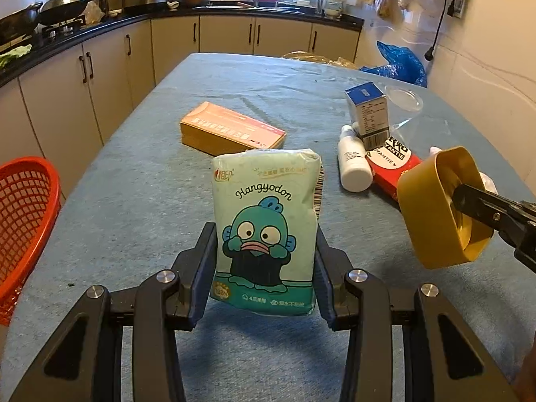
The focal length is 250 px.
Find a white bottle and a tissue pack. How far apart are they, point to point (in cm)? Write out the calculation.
White bottle: at (352, 163), depth ~ 21.1 cm
Tissue pack: at (267, 231), depth ~ 9.7 cm
Offset across the image ~ 8.4 cm
Depth offset = 21.1 - 9.7 = 11.4 cm
Straight-line distance = sqrt(offset across the image**2 + depth offset**2) = sqrt(8.4**2 + 11.4**2) = 14.2 cm
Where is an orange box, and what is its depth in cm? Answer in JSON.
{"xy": [233, 133], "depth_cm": 23.1}
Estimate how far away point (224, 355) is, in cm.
10.2
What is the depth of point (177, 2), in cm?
157.8
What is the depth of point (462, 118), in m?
0.454
